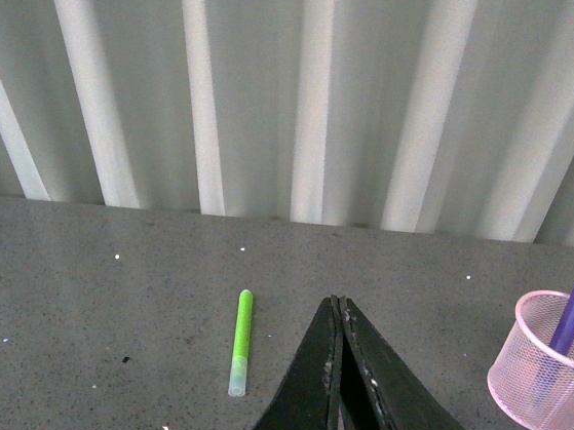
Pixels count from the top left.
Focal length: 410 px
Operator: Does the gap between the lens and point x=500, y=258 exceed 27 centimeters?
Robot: Yes.
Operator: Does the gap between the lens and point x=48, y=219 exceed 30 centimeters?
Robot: Yes.
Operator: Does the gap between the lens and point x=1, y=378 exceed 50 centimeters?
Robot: No.
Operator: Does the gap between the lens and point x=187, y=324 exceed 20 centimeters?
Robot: Yes.
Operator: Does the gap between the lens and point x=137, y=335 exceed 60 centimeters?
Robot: No.
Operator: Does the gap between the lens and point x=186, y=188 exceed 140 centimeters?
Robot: No.
